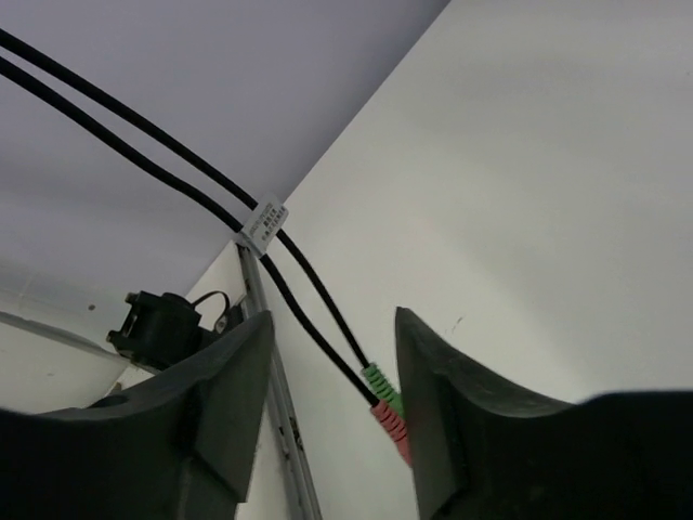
[INFO] point <191, 120> distance from lens: 0.664 m
[INFO] point <433, 230> depth estimate: 0.411 m
[INFO] point <607, 135> distance to camera: 0.318 m
[INFO] Euclidean distance point <646, 160> to point <191, 120>: 0.605 m
[INFO] far object point <646, 160> vs point <173, 319>: point <173, 319>
